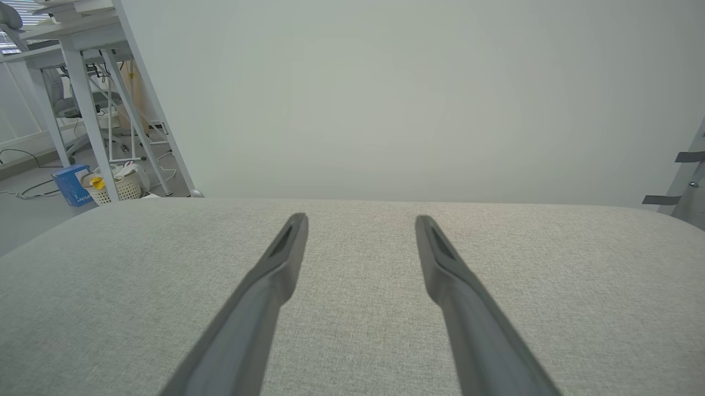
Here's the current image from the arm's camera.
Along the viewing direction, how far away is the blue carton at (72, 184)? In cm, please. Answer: 125.1
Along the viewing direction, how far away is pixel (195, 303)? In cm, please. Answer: 25.3
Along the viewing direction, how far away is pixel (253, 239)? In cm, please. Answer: 33.6
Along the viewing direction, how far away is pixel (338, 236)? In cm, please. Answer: 32.1
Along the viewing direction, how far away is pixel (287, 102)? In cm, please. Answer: 57.5
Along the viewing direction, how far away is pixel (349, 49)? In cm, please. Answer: 49.3
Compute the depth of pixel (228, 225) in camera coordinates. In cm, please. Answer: 37.4
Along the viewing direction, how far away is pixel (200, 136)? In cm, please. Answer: 68.2
